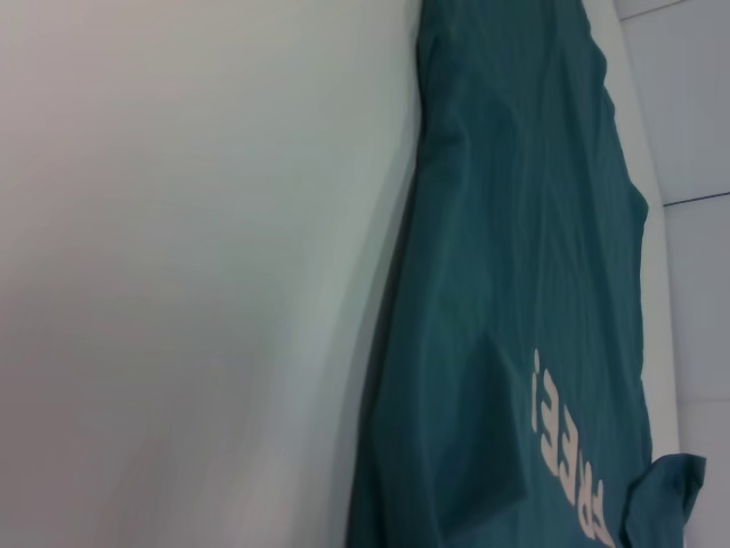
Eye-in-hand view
Q: Depth estimate for the shirt at (513, 287), please. Answer in millimeters. Answer in JSON.
A: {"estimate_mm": 349}
Q: How far from the camera would you say point (57, 321) is, in millimeters? Answer in JSON.
A: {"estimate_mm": 119}
Q: Q: distance between point (625, 258) and point (559, 493), in millimeters? Answer in JSON.
A: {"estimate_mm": 388}
Q: Depth estimate for point (559, 493), please. Answer in millimeters. Answer in JSON.
A: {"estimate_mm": 373}
Q: depth of point (704, 327)
Answer in millimeters. Answer in JSON.
A: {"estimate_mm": 1052}
Q: Is point (625, 258) at less than 2000 mm from the camera? Answer in JSON.
A: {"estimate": true}
Q: What's the range from the camera to point (278, 214), in millimeters? Answer in JSON.
A: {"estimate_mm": 180}
